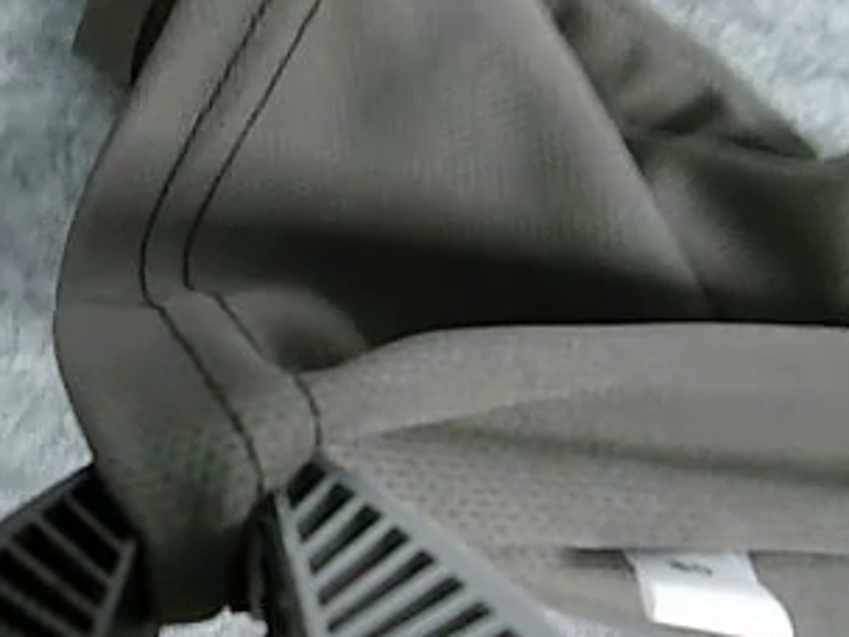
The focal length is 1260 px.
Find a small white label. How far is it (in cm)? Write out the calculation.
Location: (710, 596)
Opposite edges: (709, 633), (712, 554)
Apparent span = sqrt((712 - 709)^2 + (633 - 554)^2) = 79 px
Real span: about 1.1 cm
Depth = focal length * real span / apparent span = 1260 * 1.1 / 79 = 17.5 cm
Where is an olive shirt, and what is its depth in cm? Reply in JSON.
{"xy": [490, 182], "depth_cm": 19.0}
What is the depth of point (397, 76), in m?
0.188
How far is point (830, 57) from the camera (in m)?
0.215
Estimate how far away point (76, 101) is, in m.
0.201
